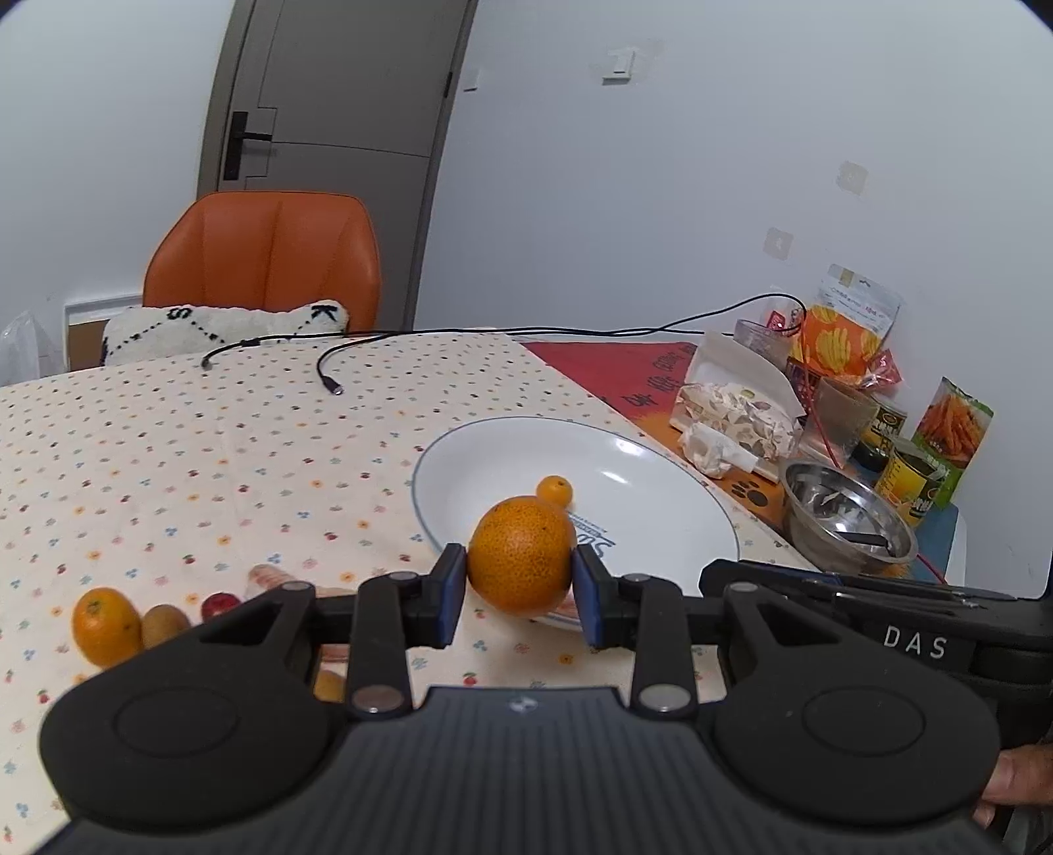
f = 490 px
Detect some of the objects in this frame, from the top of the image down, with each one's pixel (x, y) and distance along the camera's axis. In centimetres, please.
gray door: [349, 97], 130.1 cm
orange leather chair: [267, 250], 80.5 cm
orange snack bag: [850, 319], 66.8 cm
clear plastic cup: [774, 345], 51.7 cm
clear plastic cup: [840, 414], 50.6 cm
yellow tin can: [874, 448], 57.6 cm
yellow tin can: [911, 480], 38.3 cm
white plate: [642, 512], 34.8 cm
stainless steel bowl: [834, 519], 37.9 cm
red round fruit: [218, 604], 18.7 cm
brown kiwi fruit: [162, 623], 16.3 cm

